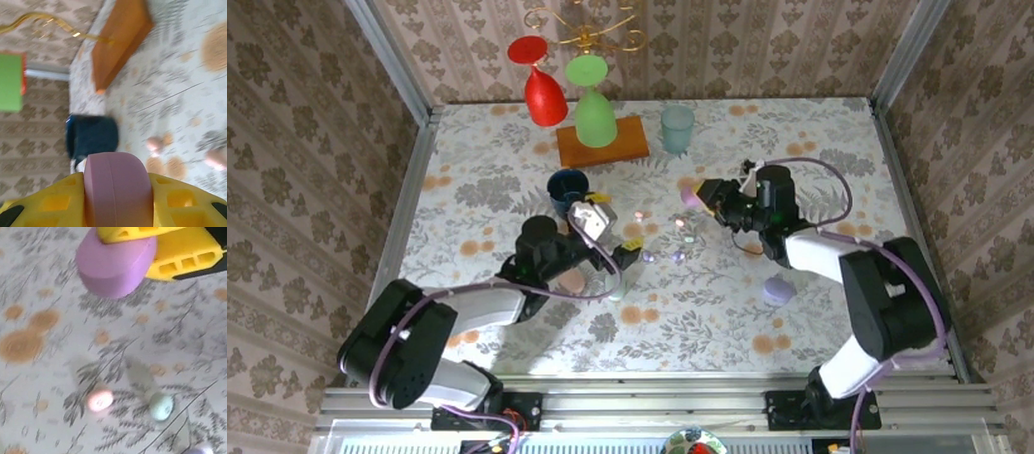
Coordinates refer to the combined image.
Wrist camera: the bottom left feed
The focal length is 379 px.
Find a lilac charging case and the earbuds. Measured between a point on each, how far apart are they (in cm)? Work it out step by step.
Lilac charging case: pixel (112, 266), depth ≈ 21.1 cm
Earbuds: pixel (100, 400), depth ≈ 28.4 cm
Difference in the image plane ≈ 9.4 cm
Depth difference = 28.4 − 21.1 = 7.3 cm
Straight-line distance = √(difference in the image plane² + depth difference²) = √(9.4² + 7.3²) = 11.9 cm
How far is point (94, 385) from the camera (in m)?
0.31
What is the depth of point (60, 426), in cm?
28.4
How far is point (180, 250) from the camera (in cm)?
23.4
